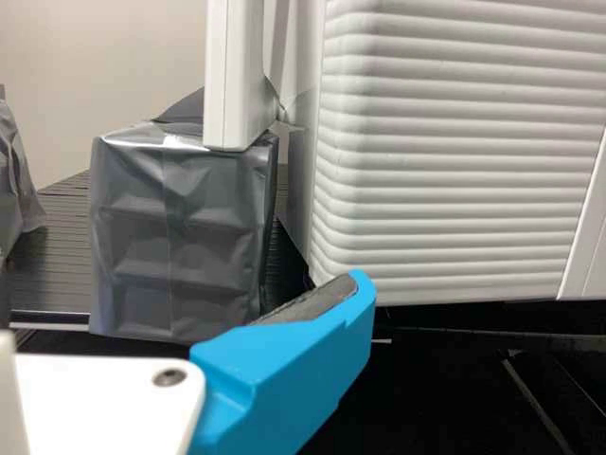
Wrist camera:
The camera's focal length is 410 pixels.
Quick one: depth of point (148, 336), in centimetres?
~24.0 centimetres.
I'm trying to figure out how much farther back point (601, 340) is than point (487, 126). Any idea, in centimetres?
~9.3 centimetres.
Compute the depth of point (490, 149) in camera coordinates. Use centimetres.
~19.1 centimetres.
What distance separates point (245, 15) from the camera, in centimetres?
~18.8 centimetres.
